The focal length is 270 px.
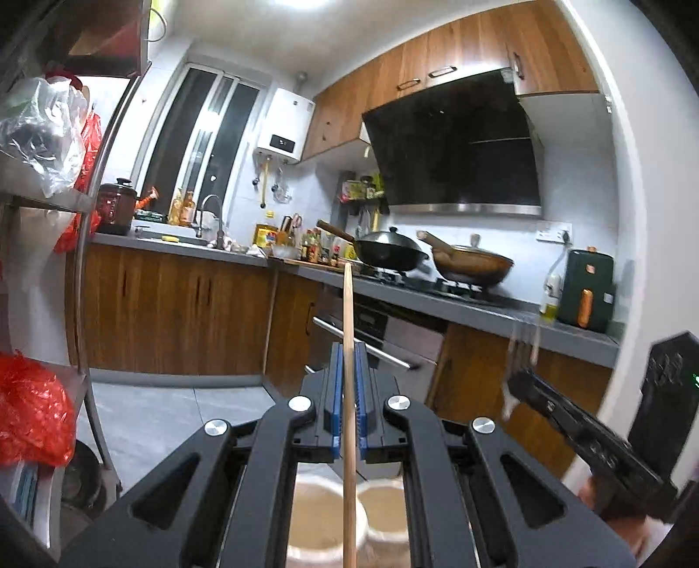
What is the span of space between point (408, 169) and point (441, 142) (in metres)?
0.258

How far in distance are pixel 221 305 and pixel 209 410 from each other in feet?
1.843

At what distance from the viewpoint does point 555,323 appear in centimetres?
56.5

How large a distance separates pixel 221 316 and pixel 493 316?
4.188 ft

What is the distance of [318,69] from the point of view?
1689 millimetres

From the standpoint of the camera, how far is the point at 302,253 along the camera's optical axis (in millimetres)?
1794

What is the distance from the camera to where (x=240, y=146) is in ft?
5.971

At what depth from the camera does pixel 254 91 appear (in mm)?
1755

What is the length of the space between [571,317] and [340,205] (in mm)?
1643

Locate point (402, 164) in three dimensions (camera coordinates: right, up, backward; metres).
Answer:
(0.296, 0.643, -1.290)

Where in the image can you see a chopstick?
(347, 315)

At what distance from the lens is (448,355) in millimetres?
626

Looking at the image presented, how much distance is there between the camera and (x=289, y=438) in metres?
0.066

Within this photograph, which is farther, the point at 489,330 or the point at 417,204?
the point at 417,204

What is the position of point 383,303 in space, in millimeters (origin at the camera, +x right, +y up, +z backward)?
(116, -52, -834)

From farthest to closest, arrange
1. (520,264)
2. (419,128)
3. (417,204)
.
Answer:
(417,204) > (419,128) > (520,264)

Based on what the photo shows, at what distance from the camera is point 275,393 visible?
1.389m

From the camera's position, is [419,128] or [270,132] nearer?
[419,128]
